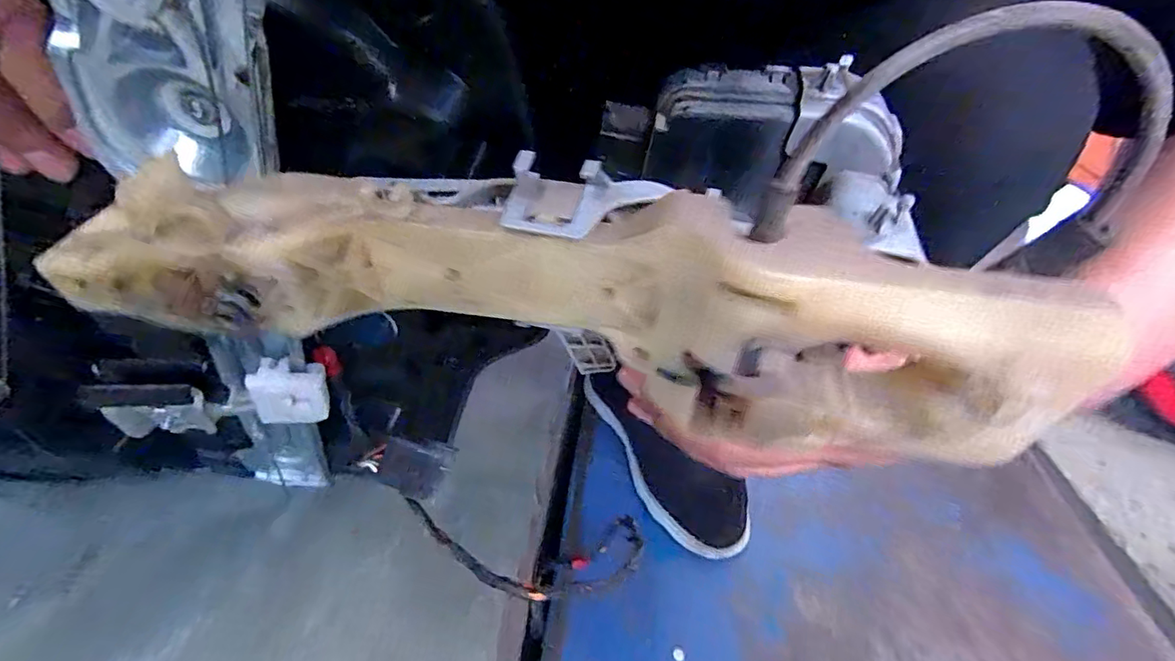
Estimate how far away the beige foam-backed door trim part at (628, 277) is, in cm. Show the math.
Endpoints: (54, 242), (1119, 373)
Physical span ≈ 30.9 cm
Span in the image = √((1119 − 54)² + (373 − 242)²) = 1073 px
Focal length ≈ 520 px
Depth = focal length × physical span ÷ span in the image = 520 × 30.9 ÷ 1073 = 15.0 cm
